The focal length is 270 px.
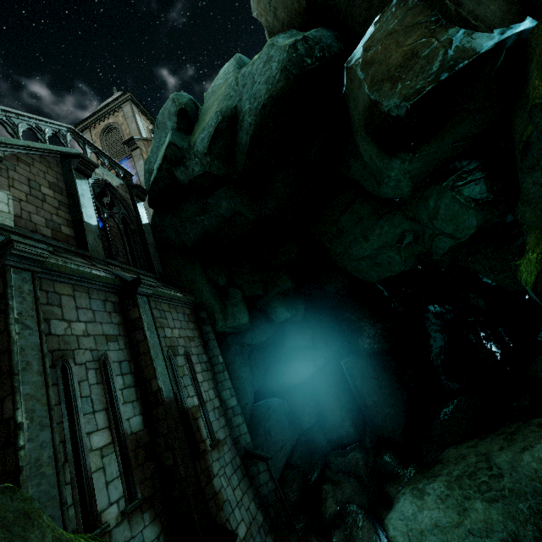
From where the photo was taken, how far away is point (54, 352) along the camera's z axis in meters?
5.32

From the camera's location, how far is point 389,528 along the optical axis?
688 cm

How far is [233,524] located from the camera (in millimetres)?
7418

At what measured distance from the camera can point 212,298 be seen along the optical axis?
1170 centimetres

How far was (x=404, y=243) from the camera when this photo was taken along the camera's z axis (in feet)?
31.0

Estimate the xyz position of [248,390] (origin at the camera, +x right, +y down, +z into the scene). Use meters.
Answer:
(-0.98, 5.21, 11.78)

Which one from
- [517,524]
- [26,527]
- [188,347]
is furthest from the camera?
[188,347]

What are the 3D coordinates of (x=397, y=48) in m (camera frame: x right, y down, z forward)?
(2.57, -4.51, 5.50)

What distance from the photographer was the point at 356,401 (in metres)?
17.4

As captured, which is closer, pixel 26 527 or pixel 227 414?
pixel 26 527

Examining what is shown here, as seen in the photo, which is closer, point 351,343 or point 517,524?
point 517,524

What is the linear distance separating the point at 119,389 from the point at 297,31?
10.5 metres

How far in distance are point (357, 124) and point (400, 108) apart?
1867 millimetres

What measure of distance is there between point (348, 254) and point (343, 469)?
42.2 feet

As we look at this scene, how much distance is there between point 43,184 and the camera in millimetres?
8523

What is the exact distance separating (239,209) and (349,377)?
13356 millimetres

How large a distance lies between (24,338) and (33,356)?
32 centimetres

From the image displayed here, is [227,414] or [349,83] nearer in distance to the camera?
[349,83]

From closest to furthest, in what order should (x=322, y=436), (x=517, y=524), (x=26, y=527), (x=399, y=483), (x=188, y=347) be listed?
(x=26, y=527), (x=517, y=524), (x=188, y=347), (x=399, y=483), (x=322, y=436)

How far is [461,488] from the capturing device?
7.08 metres

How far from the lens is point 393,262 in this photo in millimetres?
10141

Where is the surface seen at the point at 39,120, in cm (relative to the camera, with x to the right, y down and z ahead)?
(-815, -529, 954)

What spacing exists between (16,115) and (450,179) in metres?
13.1
